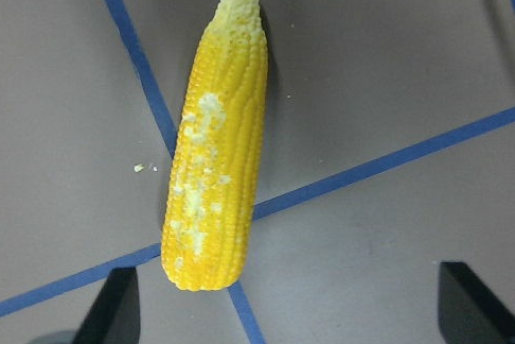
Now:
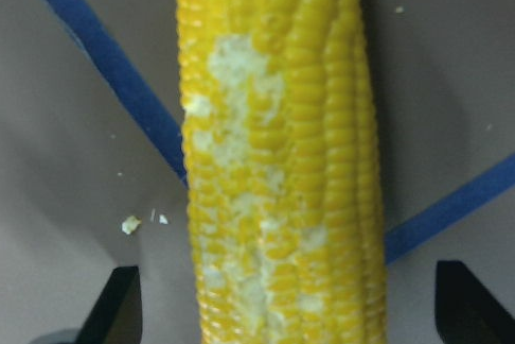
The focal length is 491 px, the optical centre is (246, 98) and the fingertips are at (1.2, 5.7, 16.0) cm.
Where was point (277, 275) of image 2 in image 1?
[205, 192]
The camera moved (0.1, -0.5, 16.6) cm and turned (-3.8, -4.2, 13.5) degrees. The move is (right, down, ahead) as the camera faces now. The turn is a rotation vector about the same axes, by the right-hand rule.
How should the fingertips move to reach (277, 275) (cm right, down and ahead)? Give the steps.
In image 1: (205, 192)
Lens distortion: small
With the camera's turn undone = (205, 192) rotated by (3.8, 4.2, -13.5) degrees = (260, 161)
Parallax in y = 161 − 275 = -114 px
Pixels from centre = 161 − 98 = 63 px
Depth = (focal length × move down − pixels from centre × move ahead) / parallax = (491 × (-0.5) − 63 × 16.6) / (-114) = (-245.5 − 1045.8) / (-114) = -1291.3 / (-114) = 11.3 cm
Right of the camera = (x − centre x) × depth / focal length = (277 − 246) × 11.3 / 491 = 0.7 cm
Down from the camera = (y − centre y) × depth / focal length = (275 − 98) × 11.3 / 491 = 4.1 cm
Offset = (right, down, depth) − fingertips = (0.7, 4.1, 11.3) − (1.2, 5.7, 16.0) = (-0.5, -1.6, -4.7) cm
Would the fingertips close on that exact spot? no
